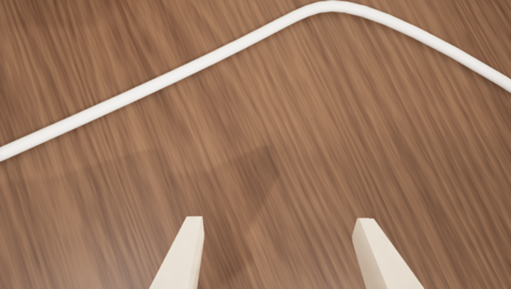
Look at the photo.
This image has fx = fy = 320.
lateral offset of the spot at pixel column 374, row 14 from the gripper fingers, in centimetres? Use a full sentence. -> Compared with the fingertips, the spot at pixel column 374, row 14 sits off to the side by 6 cm to the right.
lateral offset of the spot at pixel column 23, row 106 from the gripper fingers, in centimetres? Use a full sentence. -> Compared with the fingertips, the spot at pixel column 23, row 106 sits off to the side by 11 cm to the left.
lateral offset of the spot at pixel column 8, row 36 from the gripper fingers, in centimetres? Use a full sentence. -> Compared with the fingertips, the spot at pixel column 8, row 36 sits off to the side by 12 cm to the left.
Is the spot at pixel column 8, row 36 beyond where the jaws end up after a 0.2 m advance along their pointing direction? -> no
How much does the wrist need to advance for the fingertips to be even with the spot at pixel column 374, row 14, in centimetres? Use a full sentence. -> The axial distance from the jaws to the spot at pixel column 374, row 14 is 11 cm.
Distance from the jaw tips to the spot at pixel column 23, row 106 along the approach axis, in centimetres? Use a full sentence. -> For the fingertips to be even with the spot at pixel column 23, row 106, the arm must advance 6 cm.
